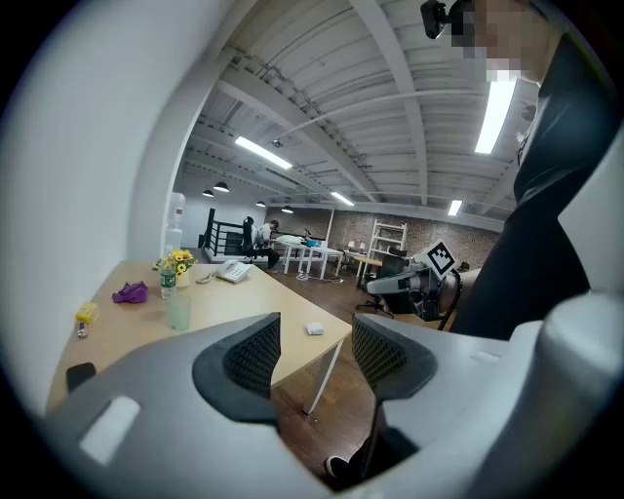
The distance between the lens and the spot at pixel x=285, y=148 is 123.1 inches.
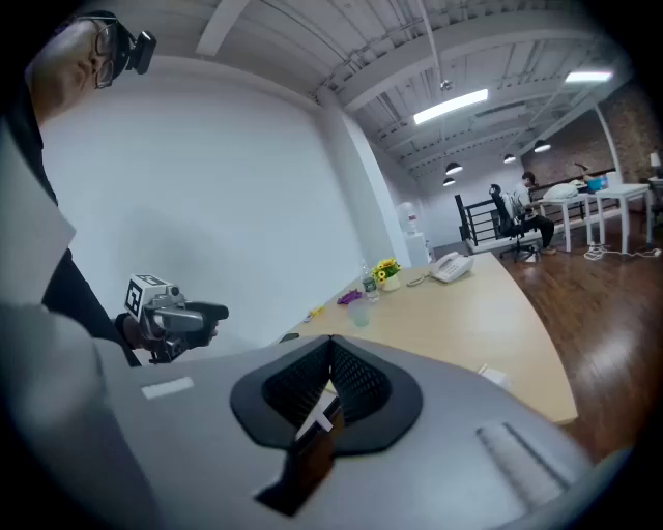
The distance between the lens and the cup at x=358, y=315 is 24.1 inches.
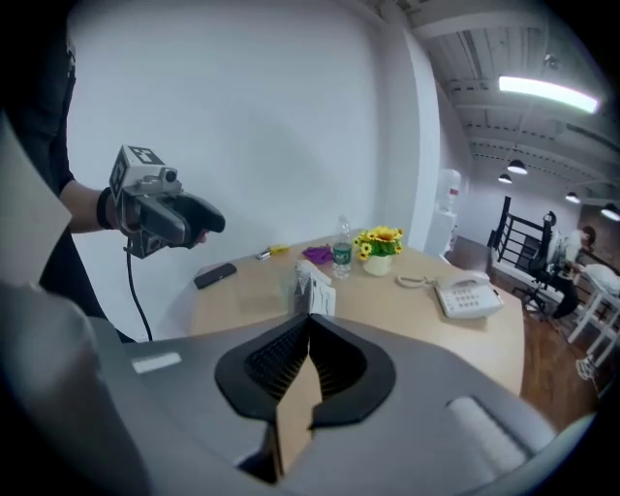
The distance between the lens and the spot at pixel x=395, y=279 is 19.5 inches.
